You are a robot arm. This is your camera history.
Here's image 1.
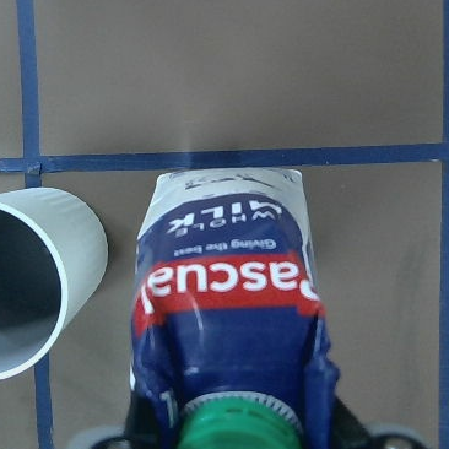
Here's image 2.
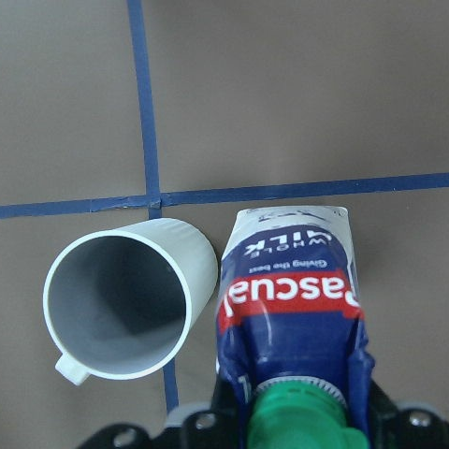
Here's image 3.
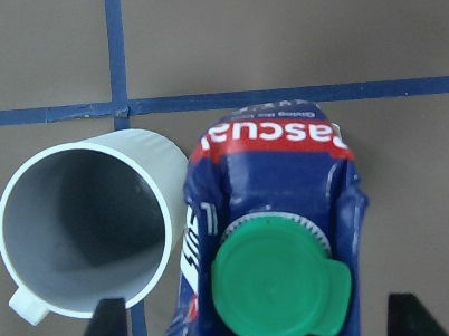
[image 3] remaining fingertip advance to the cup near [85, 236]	15.1 cm.
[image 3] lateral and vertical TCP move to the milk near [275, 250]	0.4 cm right; 2.8 cm up.
